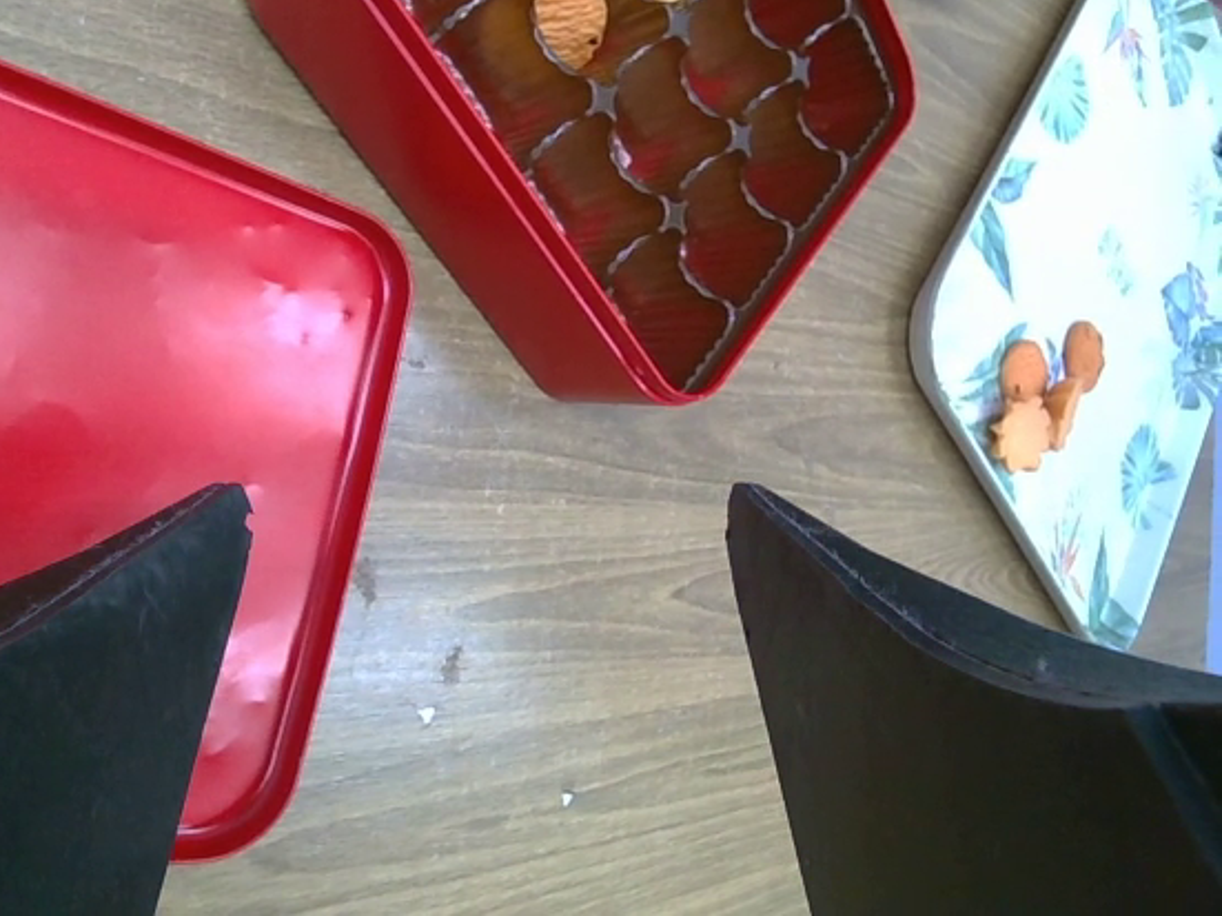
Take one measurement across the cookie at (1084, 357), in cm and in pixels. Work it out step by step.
Real span ~ 4.1 cm
Edges: (1084, 322), (1084, 391)
Span in pixels = 391 - 322 = 69 px
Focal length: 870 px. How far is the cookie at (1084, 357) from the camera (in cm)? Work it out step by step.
Distance = focal length * real span / span in pixels = 870 * 4.1 / 69 = 51.7 cm
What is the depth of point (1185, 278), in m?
0.618
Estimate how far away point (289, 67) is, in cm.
25.4
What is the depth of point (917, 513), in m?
0.437
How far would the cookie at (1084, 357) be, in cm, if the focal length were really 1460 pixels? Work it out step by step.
Distance = focal length * real span / span in pixels = 1460 * 4.1 / 69 = 86.8 cm
